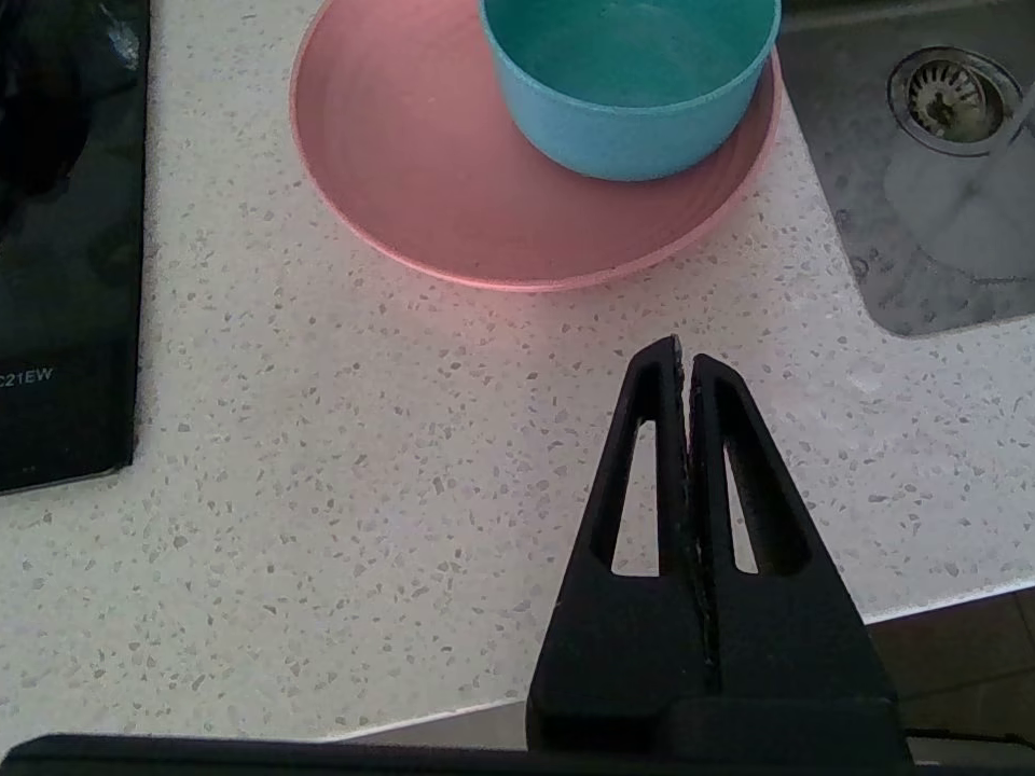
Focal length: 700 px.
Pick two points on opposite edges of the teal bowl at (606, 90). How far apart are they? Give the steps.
Actual size ≈ 9.4 cm
Edge pixels: (501, 90), (754, 90)
Size in pixels = 754 - 501 = 253 px
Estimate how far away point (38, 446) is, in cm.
26.3
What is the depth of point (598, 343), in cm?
28.2
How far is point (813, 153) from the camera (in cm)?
31.6
